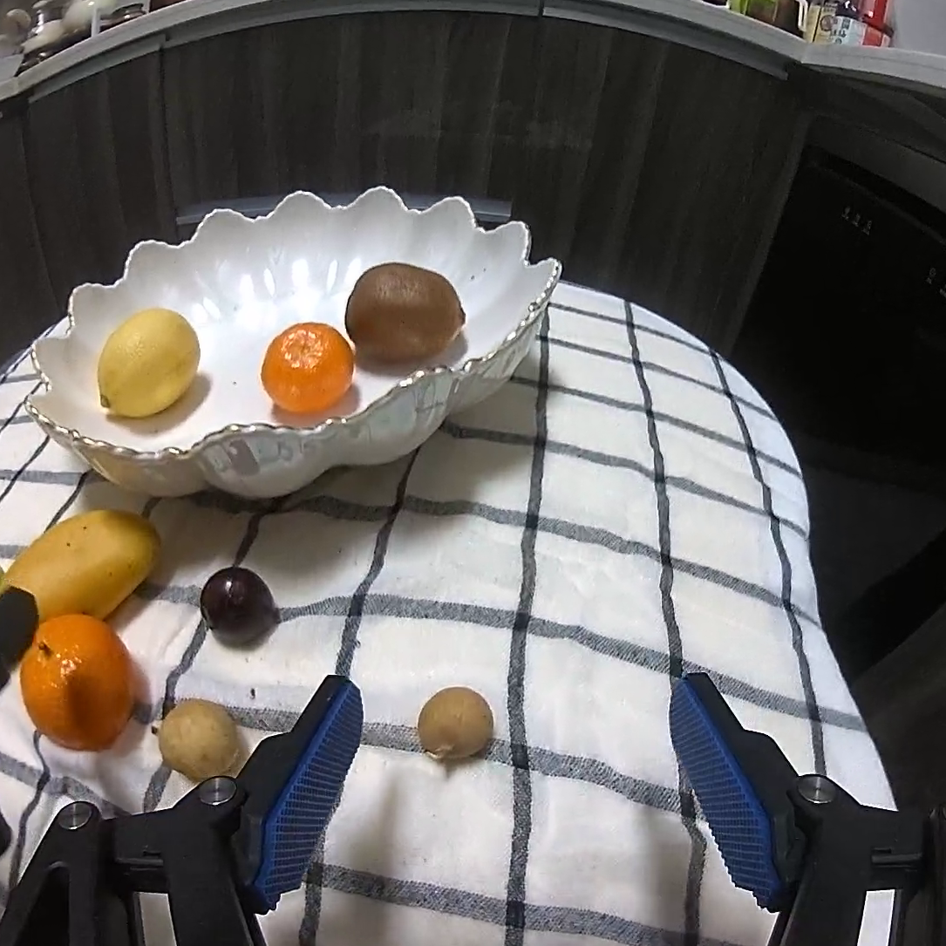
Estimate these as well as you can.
Operator: A horizontal scan of the image sees the lemon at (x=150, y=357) before the small tan round fruit at (x=455, y=719). At which edge, left or right, does the scan finish?
Robot: right
Operator: Would a positive result for the width of the small tan round fruit at (x=455, y=719) minus the width of the lemon indicate a calculation mistake?
Robot: yes
Operator: To make the centring error on the lemon worse, should the camera be rotated right or left?
Robot: right
Operator: Which side edge of the image, right or left, would the white scalloped bowl at (x=247, y=278) reach if pushed sideways along the longest route out?
Robot: right
Operator: A gripper starting at the camera moves straight at a fixed speed. Which of the small tan round fruit at (x=455, y=719) or the small brown fruit at (x=402, y=309) takes more time to reach?
Robot: the small brown fruit
Operator: If you wanted to hide one of these under the other, which would go on top, the lemon or the small tan round fruit at (x=455, y=719)?
Robot: the lemon
